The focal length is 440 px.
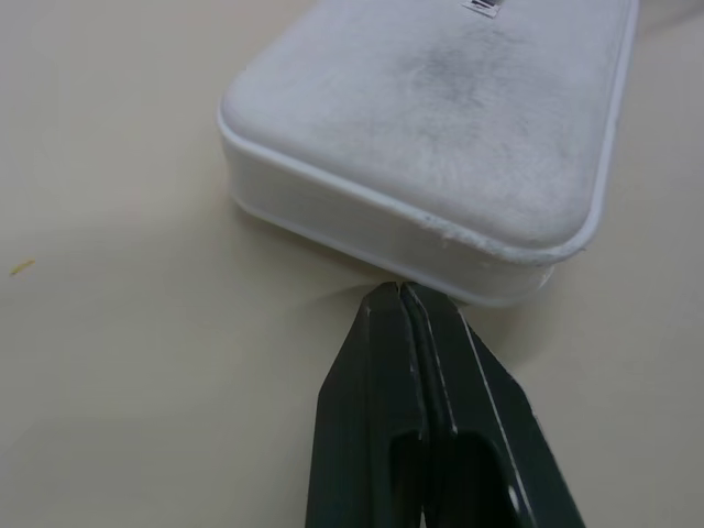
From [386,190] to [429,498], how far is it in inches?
2.02

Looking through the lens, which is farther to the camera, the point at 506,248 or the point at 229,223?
the point at 229,223

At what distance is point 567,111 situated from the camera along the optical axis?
0.095m

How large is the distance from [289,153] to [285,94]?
1.5 centimetres

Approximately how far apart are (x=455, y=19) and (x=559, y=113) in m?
0.039

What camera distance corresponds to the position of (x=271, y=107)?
3.45 inches

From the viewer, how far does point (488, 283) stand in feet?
0.282

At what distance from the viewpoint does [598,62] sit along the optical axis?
0.354ft

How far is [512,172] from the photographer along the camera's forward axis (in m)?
0.083

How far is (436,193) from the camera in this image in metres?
0.080

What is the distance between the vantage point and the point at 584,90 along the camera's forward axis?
3.95 inches

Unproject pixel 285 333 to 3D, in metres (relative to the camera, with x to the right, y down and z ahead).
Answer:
(-0.015, 0.015, 0.096)

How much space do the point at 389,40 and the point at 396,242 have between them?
0.052 meters

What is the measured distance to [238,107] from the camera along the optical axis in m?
0.088

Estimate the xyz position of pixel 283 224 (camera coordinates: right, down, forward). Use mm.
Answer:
(-16, -9, 100)

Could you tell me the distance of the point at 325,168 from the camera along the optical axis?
0.272ft

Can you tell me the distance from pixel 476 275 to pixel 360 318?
0.079 feet

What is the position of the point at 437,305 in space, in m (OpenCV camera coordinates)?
(0.016, 0.007, 0.081)
